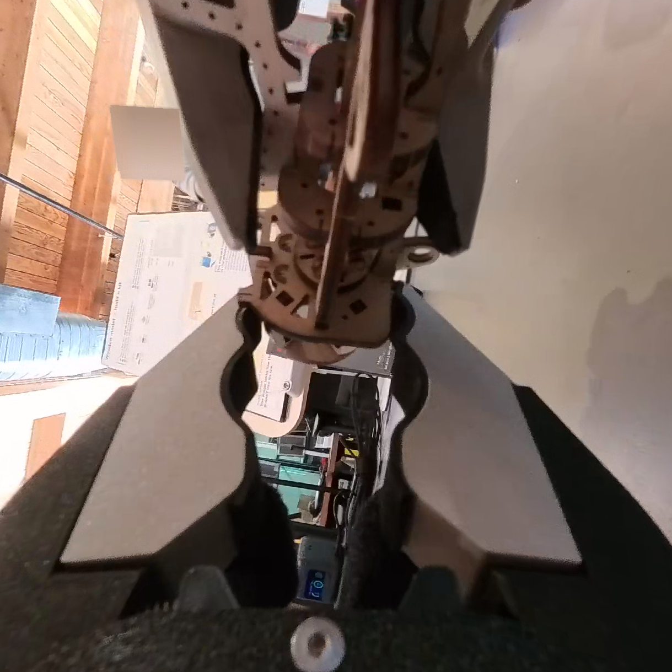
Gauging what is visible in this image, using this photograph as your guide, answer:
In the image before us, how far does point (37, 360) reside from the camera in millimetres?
2788

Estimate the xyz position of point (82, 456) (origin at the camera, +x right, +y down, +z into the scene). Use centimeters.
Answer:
(-4.4, 2.1, 7.7)

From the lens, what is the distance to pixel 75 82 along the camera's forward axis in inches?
157.98

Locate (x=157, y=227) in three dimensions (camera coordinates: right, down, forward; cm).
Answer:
(-30.9, -18.8, 76.3)

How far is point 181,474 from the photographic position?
0.07 meters

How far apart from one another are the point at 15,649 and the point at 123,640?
15 millimetres

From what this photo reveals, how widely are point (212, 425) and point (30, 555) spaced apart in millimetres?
33

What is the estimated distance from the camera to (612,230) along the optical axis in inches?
5.14

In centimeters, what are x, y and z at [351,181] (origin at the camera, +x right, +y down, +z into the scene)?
(0.3, -2.8, 8.2)

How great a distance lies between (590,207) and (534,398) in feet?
0.28

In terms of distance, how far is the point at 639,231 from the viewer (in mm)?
118

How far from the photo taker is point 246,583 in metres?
0.10

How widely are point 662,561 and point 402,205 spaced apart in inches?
2.89

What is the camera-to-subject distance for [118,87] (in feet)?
13.84

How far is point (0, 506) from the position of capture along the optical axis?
12.505 feet

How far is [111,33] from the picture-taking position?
13.833 feet

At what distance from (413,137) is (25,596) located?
93 millimetres
